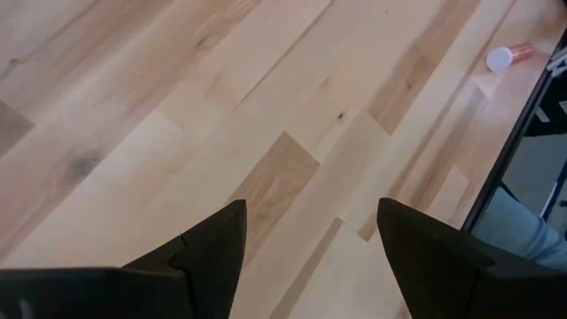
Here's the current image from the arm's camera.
For the white cap, what's the left/right correction for the gripper? (Unit: cm)
Answer:
right: 25.0 cm
20 cm forward along the gripper axis — would that still leave it short of the white cap? (Y/N)
Answer:
Y
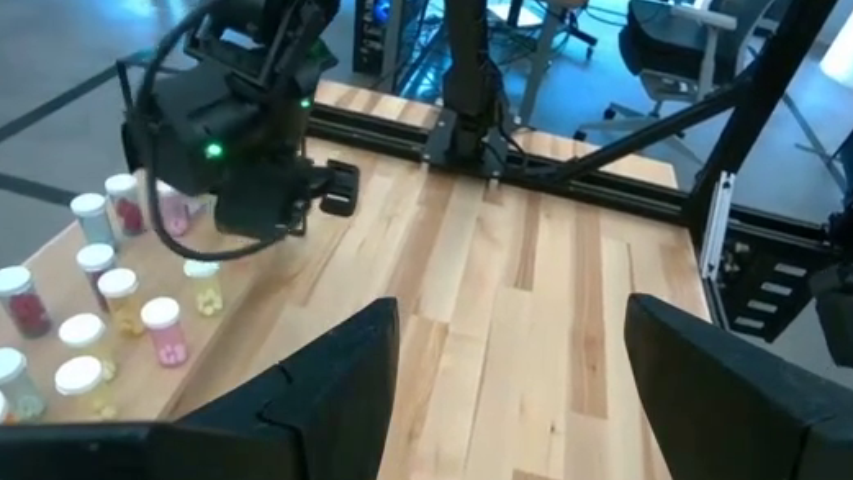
For the pink bottle at x=161, y=312, what's the left/right correction for the gripper? (Unit: cm)
Answer:
left: 24.5 cm
10 cm forward along the gripper axis — would that still leave it short of the pink bottle at x=161, y=312? (Y/N)
Answer:
Y
